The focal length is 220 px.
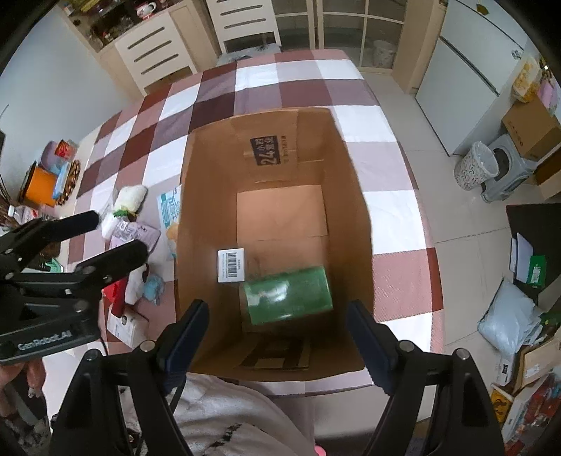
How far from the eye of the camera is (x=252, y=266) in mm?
260

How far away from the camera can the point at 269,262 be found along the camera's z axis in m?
0.256

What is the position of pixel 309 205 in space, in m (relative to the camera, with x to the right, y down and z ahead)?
(0.033, -0.035, 0.252)

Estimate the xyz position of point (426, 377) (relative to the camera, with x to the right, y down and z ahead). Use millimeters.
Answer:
(55, 54, 53)

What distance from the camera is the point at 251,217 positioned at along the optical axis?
0.270 meters

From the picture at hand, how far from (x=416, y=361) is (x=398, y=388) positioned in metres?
0.016

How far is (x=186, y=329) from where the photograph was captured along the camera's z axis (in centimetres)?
8.4

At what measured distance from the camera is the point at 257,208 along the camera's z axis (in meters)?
0.271

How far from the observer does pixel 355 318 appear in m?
0.098

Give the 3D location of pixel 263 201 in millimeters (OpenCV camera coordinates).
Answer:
(-23, -41, 270)

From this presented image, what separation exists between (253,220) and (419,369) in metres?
0.241

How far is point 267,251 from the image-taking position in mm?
259

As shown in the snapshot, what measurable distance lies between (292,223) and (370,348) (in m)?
0.190

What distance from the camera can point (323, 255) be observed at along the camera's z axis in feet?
0.784

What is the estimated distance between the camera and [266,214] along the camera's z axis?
26.6 cm
